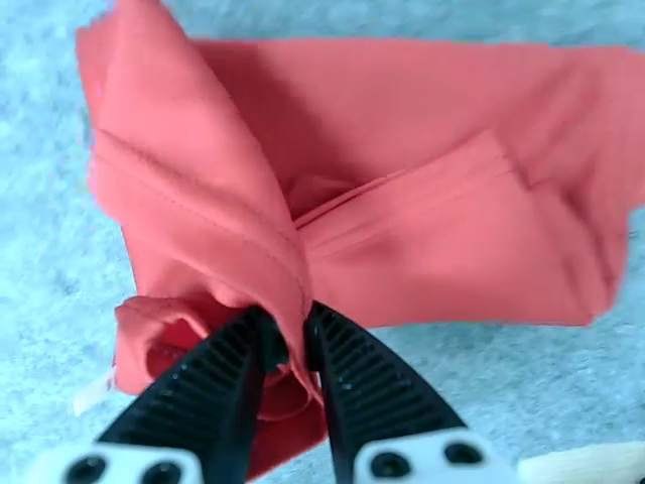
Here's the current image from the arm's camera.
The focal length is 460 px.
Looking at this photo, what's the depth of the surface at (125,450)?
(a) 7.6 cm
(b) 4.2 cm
a
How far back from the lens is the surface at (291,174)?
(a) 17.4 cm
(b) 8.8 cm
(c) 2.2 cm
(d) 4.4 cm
a
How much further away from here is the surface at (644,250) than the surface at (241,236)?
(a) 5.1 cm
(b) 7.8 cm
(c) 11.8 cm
b
